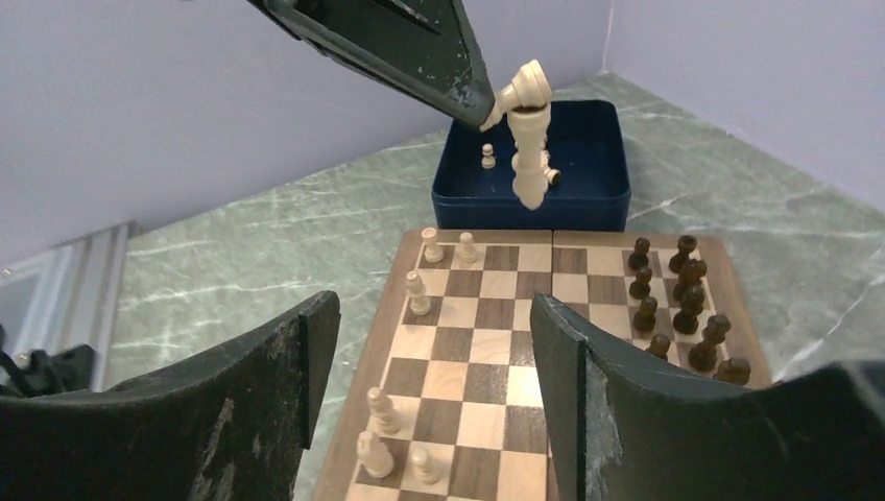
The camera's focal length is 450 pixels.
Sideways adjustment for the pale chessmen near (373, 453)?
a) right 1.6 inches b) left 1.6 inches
b
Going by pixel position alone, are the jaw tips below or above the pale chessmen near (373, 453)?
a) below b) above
b
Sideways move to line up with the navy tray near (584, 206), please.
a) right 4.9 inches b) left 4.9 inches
a
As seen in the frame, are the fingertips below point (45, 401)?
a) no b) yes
a
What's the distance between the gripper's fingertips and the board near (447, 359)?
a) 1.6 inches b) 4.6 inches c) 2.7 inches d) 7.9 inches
d
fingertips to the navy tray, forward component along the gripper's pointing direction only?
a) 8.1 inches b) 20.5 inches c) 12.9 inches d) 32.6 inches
a
